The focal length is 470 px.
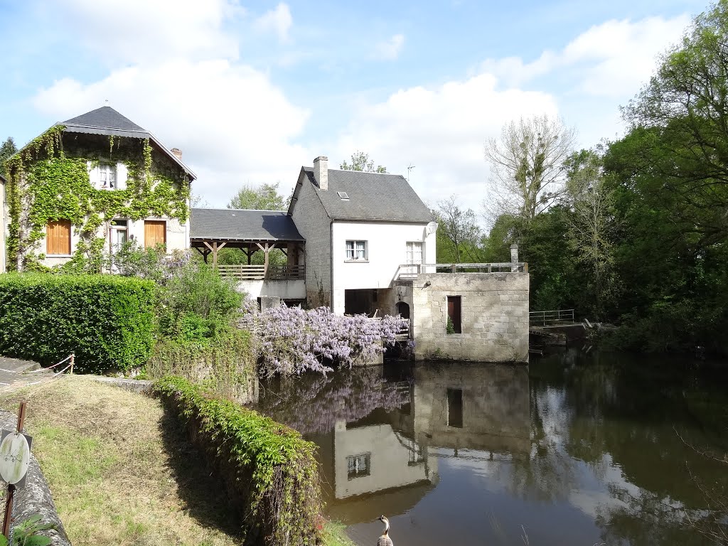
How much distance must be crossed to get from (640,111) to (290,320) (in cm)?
1500

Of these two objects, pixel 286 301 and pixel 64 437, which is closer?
pixel 64 437

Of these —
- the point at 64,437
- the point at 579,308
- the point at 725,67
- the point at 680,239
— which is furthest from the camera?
the point at 579,308

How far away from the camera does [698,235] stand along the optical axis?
709 inches

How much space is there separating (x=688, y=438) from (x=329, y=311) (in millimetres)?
12606

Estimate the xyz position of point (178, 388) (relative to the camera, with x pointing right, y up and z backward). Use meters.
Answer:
(-3.75, -2.34, -9.49)

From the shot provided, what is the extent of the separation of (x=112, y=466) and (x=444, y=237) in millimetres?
31890

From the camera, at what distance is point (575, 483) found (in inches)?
373

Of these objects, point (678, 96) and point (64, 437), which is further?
point (678, 96)

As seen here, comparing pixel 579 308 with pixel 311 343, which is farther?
pixel 579 308

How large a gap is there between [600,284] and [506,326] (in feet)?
30.6

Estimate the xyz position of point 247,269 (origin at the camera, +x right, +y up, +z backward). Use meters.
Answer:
(-5.34, 0.18, -21.42)

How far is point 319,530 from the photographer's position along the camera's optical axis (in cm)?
584

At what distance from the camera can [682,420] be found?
41.8 feet

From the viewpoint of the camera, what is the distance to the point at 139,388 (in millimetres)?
10312

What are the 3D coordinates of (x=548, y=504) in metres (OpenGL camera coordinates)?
(3.42, -4.29, -8.70)

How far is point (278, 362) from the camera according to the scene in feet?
52.9

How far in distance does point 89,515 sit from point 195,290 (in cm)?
903

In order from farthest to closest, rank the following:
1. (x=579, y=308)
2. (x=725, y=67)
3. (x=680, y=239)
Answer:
(x=579, y=308)
(x=680, y=239)
(x=725, y=67)

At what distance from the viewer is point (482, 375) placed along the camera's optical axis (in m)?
18.0

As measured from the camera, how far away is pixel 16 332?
438 inches

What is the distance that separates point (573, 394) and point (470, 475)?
761cm

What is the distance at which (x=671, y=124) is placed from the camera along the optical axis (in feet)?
53.8
